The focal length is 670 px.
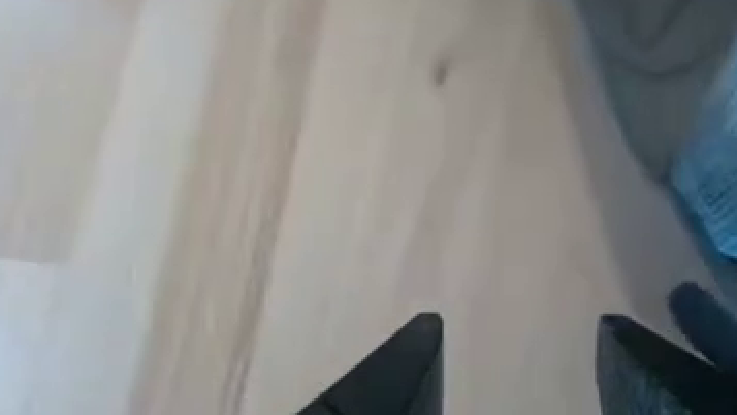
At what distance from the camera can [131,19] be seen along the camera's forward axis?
0.574ft

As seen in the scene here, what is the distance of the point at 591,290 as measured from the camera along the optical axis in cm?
12.8

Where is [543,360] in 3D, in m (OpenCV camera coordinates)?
(0.034, 0.030, 0.127)

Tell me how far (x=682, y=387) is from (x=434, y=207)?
2.94 inches

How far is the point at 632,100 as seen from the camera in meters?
0.14

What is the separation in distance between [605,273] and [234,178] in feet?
0.27

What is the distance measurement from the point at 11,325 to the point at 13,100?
0.181ft

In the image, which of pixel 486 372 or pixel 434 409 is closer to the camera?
pixel 434 409

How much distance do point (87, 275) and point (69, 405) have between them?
0.03 meters

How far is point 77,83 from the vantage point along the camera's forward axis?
172 mm

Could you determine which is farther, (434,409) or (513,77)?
(513,77)

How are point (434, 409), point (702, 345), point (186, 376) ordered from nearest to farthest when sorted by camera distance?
point (434, 409)
point (702, 345)
point (186, 376)

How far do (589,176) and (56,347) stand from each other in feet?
0.38

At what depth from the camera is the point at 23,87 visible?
0.17 meters

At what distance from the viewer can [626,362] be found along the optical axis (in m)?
0.09

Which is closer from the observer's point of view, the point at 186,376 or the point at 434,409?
the point at 434,409

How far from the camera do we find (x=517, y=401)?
126mm

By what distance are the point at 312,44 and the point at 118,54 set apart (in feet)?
0.15

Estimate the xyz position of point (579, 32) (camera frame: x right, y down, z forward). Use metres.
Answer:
(0.046, -0.038, 0.145)

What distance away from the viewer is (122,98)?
0.549ft

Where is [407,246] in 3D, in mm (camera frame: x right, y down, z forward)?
(9, 8, 141)

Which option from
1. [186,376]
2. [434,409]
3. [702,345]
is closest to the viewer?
[434,409]

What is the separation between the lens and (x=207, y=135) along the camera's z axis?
0.523 feet
